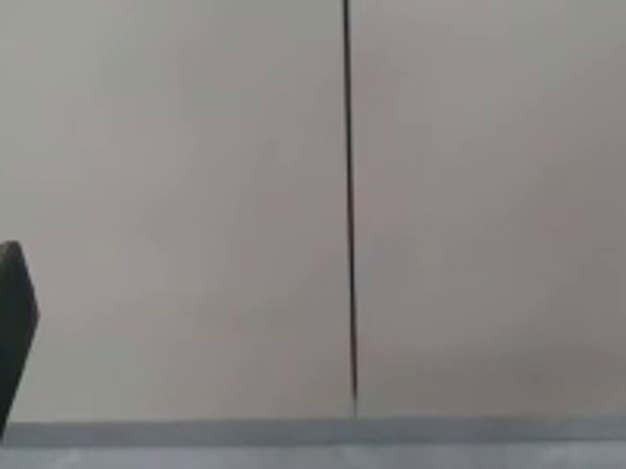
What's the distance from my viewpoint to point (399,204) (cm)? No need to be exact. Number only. 56
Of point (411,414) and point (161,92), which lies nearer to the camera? point (161,92)
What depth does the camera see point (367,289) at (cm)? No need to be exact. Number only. 61
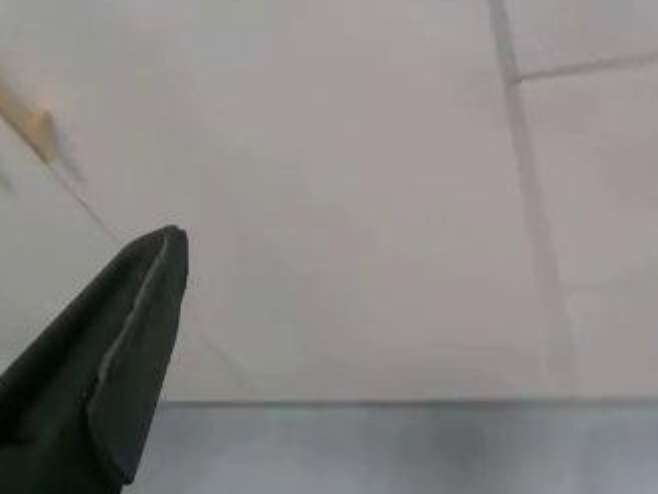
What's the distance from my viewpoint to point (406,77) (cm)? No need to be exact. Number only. 43
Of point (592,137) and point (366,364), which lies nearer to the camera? point (592,137)
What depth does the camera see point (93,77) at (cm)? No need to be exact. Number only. 48
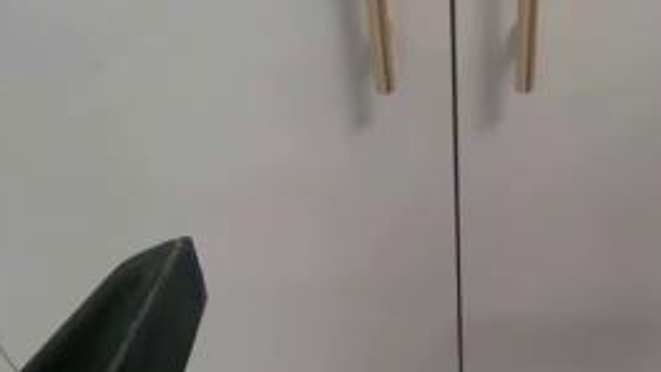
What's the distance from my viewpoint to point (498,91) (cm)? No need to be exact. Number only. 49
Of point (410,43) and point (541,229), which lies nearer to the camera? point (410,43)
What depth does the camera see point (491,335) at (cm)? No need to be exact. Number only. 64
